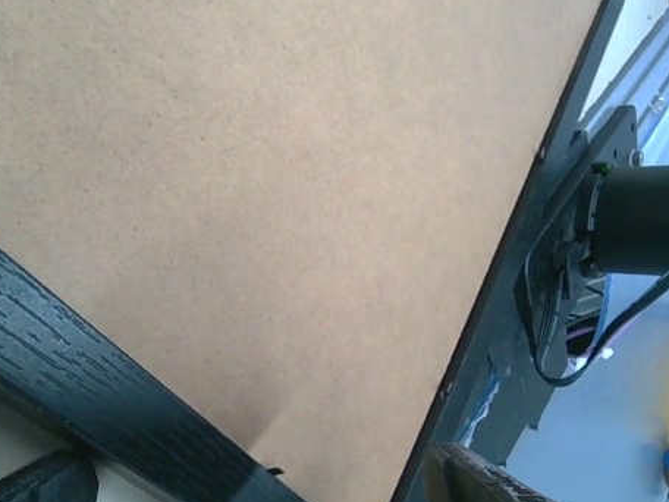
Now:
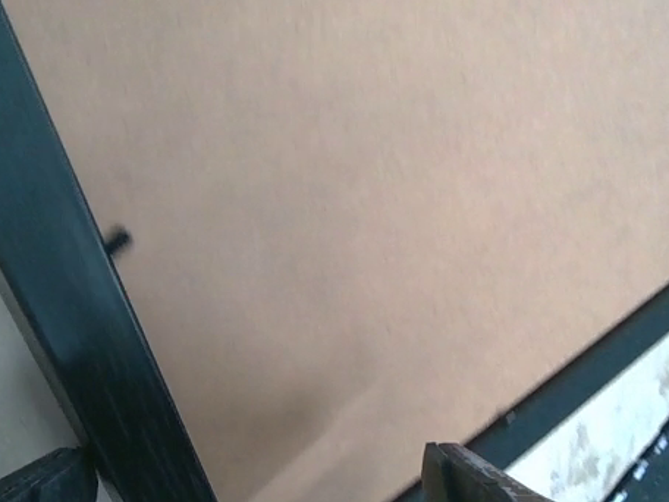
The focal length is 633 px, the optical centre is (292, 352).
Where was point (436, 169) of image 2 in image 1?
out of view
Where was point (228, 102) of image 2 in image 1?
out of view
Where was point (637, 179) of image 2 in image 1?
out of view
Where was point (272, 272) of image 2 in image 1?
out of view
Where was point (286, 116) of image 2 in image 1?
out of view
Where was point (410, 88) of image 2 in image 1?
out of view
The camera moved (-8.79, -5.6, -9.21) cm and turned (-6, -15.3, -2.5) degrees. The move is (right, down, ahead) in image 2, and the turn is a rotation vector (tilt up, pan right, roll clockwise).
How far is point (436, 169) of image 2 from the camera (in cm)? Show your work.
Same point in image 1: out of view, so can't triangulate
Depth by eye ≈ 17.9 cm
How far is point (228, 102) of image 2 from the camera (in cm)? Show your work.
Same point in image 1: out of view, so can't triangulate
Depth by eye ≈ 13.9 cm
